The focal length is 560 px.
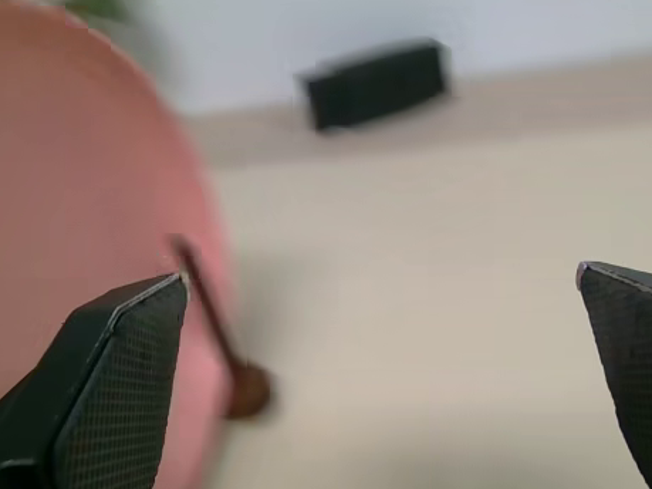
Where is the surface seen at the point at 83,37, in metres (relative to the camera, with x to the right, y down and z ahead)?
(-0.089, -0.076, 0.207)

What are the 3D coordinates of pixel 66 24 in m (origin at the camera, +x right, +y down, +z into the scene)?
(-0.092, -0.078, 0.199)

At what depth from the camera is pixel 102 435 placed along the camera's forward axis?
67 mm

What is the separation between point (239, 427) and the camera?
256mm

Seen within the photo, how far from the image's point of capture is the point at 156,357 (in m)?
0.086

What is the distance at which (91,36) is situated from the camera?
0.210 metres

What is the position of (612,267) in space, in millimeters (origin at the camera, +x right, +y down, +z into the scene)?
(49, 4, 96)

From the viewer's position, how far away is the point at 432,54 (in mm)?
599

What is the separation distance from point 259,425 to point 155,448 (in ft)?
0.584

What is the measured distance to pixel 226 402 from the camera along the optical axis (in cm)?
25.9

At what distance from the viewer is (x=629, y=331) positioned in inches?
3.36

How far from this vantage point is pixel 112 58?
0.220m

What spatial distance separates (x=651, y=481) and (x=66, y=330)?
8.4cm

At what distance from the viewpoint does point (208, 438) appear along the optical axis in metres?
0.245
